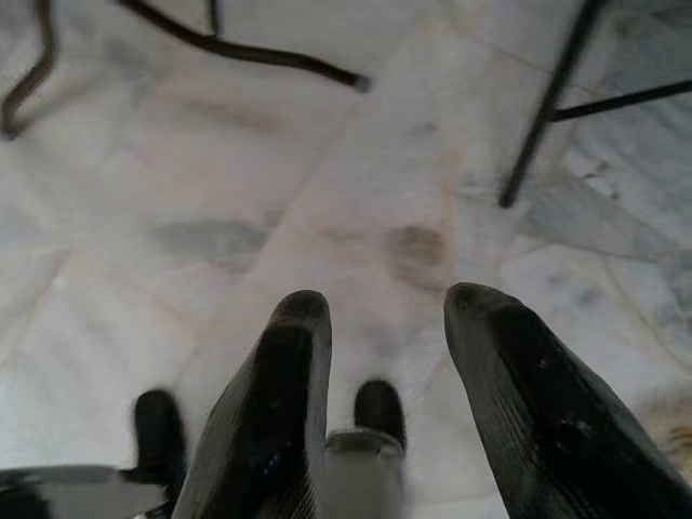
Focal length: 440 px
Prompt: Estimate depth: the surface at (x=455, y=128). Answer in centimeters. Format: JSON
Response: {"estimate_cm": 69.0}

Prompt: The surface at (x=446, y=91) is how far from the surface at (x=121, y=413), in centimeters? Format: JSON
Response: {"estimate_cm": 71.3}

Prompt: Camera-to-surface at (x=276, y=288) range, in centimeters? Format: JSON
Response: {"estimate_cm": 66.4}

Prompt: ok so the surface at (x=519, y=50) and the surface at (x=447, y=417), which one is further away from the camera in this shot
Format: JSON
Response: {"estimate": "surface at (x=519, y=50)"}

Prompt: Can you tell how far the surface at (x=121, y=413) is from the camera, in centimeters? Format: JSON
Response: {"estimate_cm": 65.4}

